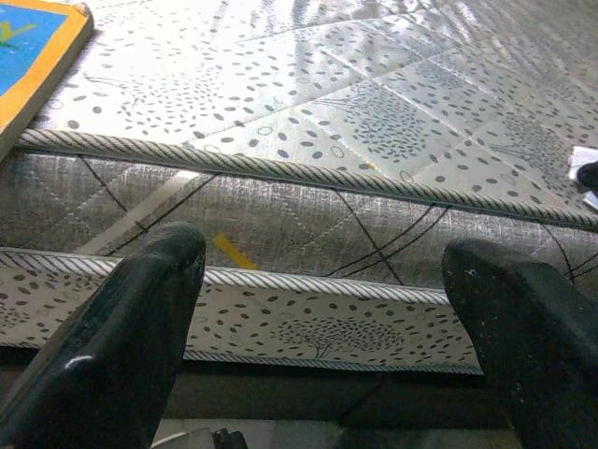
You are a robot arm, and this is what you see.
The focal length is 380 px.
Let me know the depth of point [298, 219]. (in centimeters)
22.3 centimeters

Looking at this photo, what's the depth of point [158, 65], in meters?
0.272 meters

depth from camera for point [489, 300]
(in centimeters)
8.0 centimeters

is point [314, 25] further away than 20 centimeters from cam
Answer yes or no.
Yes

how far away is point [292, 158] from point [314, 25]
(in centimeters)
21.7 centimeters

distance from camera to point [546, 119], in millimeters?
351 millimeters

